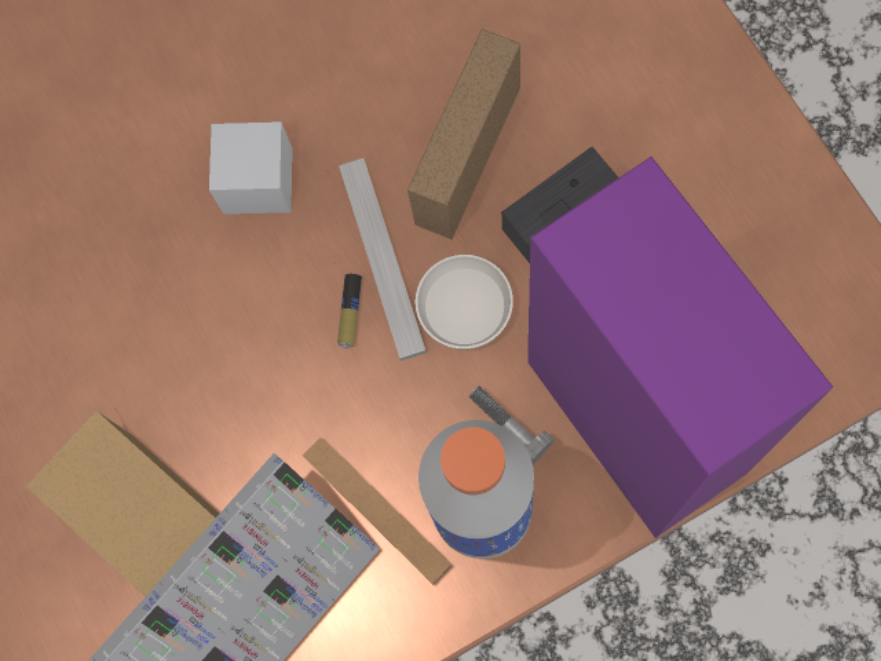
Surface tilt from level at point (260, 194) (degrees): 89
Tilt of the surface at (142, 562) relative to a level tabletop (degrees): 0
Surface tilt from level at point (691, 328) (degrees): 0
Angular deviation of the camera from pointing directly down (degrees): 15
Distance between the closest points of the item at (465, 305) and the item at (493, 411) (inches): 1
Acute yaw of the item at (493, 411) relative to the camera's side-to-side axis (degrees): 45
